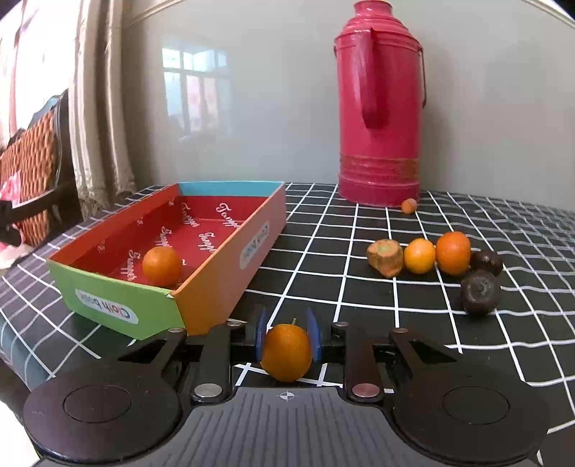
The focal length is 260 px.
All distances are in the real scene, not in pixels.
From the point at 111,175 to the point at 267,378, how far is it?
0.685 meters

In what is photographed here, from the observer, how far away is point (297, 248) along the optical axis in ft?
0.952

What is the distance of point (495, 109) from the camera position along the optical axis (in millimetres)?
368

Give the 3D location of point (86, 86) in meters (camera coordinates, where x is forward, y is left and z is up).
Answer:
(0.440, 0.502, 0.407)

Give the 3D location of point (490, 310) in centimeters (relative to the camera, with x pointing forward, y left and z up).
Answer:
(16.0, -15.7, -4.8)

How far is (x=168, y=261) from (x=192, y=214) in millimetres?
172

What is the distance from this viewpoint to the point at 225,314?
0.613ft

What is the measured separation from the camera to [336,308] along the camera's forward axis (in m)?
0.198

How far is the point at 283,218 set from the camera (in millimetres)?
328

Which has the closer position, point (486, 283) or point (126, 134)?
point (486, 283)

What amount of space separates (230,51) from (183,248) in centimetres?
46.7

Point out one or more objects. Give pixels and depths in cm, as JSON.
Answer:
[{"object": "tiny orange fruit", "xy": [409, 206], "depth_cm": 35.9}, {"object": "tall red thermos", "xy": [380, 108], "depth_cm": 32.6}, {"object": "carrot-like stub", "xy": [385, 257], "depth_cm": 22.2}, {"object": "small orange", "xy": [286, 351], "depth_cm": 11.1}, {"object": "coloured box", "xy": [230, 268], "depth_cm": 18.9}]

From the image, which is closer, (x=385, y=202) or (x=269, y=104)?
(x=385, y=202)

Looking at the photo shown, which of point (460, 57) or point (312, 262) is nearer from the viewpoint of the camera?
point (312, 262)

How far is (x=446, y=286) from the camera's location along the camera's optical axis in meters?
0.207

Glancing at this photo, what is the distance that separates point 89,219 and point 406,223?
22.34 inches

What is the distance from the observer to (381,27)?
0.896ft

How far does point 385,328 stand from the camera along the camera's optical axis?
174 millimetres
